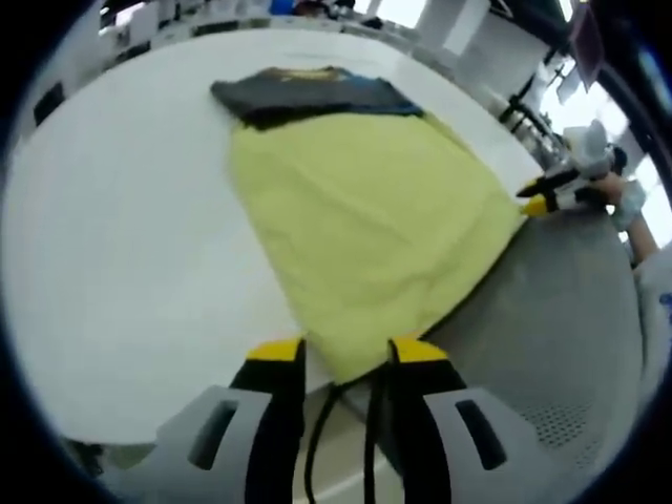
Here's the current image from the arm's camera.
How far from the camera would you say the yellow-green garment at x=366, y=226 is?
=> About 7 inches.
Tell me if point x=495, y=233 is nearer to the camera than 4.2 inches. Yes or no?
=> No.
So how far away from us is point x=440, y=135 in this picture?
=> About 12 inches.
how far away is point x=351, y=365 from the camera in this shot
=> About 5 inches.
Range to point x=527, y=160?
=> About 19 inches.
